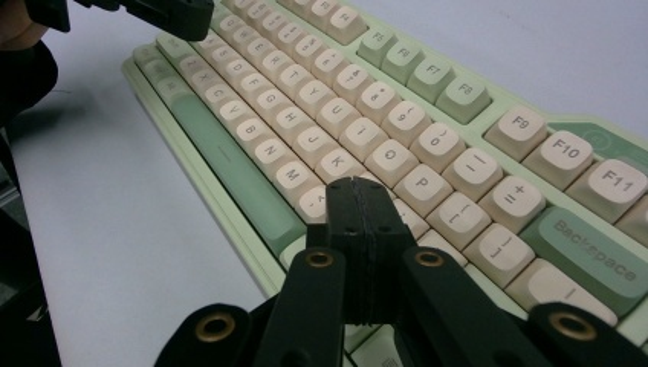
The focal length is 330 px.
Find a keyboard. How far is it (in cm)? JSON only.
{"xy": [309, 100], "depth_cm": 17.3}
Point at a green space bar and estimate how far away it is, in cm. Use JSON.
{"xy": [280, 227], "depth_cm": 14.1}
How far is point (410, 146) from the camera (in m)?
0.152
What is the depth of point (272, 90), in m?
0.182
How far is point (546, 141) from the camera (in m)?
0.129
